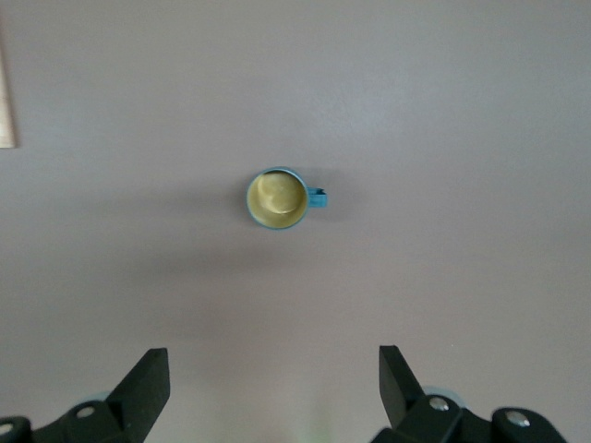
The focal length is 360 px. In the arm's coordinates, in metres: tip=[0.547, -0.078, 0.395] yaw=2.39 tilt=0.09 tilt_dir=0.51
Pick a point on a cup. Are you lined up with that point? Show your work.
Cup: at (280, 198)
Where the gripper would land: (295, 210)
Error right in the image: about -0.024 m
Error up in the image: about 0.016 m
Image right, in the arm's axes = (cos(yaw), sin(yaw)) = (cos(2.39), sin(2.39)) = (-0.731, 0.683)
Image up, in the arm's axes = (-sin(yaw), cos(yaw)) = (-0.683, -0.731)
Move = error right * image right + error up * image up = -0.024 * (-0.731, 0.683) + 0.016 * (-0.683, -0.731) = (0.007, -0.028) m
Target = tip + move = (0.547, -0.078) + (0.007, -0.028) = (0.554, -0.106) m
Distance to move = sqrt(0.007^2 + (-0.028)^2) = 0.029 m
Lined up (within 0.02 m)? 0.029 >= 0.02, so no
